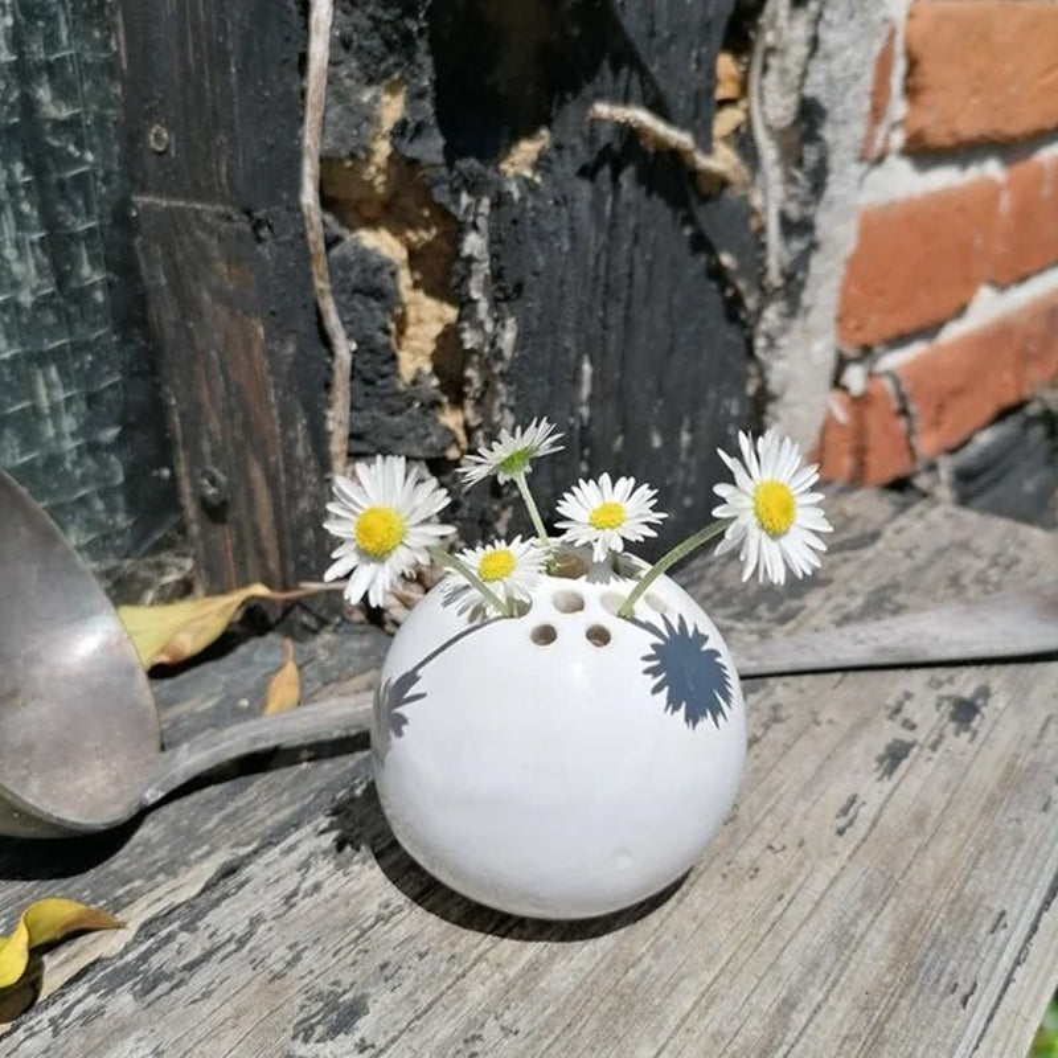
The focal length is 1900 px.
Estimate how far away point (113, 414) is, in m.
0.501
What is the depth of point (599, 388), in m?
0.519
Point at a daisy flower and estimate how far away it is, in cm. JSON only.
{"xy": [771, 509], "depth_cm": 37.4}
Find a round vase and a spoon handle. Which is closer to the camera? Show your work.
Round vase: at (560, 743), depth ≈ 37.3 cm
Spoon handle: at (255, 741), depth ≈ 45.0 cm
Depths: 37.3 < 45.0
Closer to the camera: round vase
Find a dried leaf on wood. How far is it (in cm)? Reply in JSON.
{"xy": [189, 623], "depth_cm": 49.9}
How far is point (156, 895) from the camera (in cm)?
41.7
